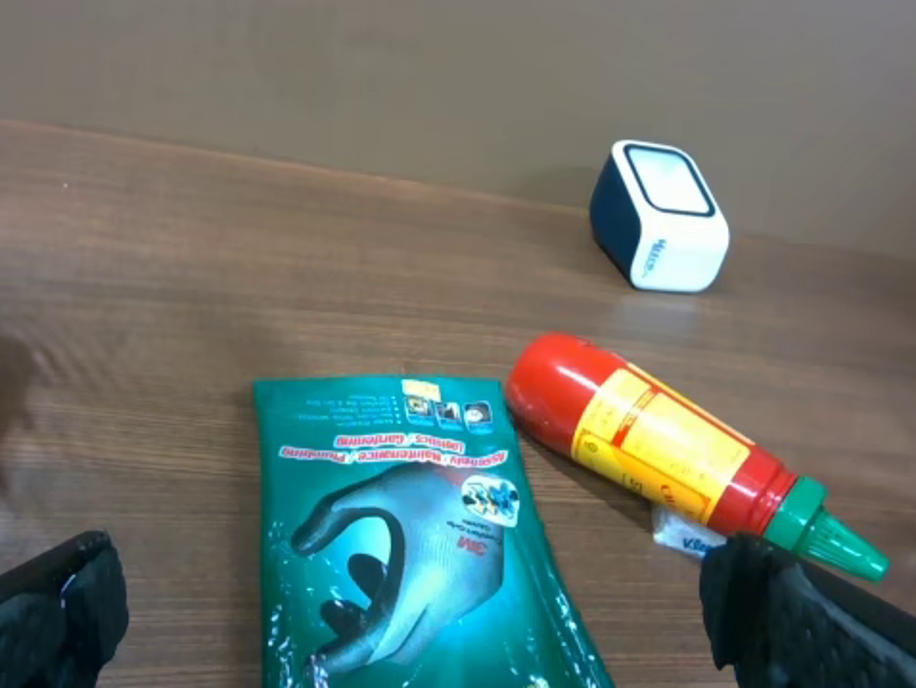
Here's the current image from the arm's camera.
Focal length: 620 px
To bring the tool in line with the printed label seen at (648, 441), nudge it right.
The glove packet seen at (414, 598) lies roughly 16 cm from the fingertips.
The remaining forward travel before the fingers are even with the printed label seen at (648, 441) is 18 cm.
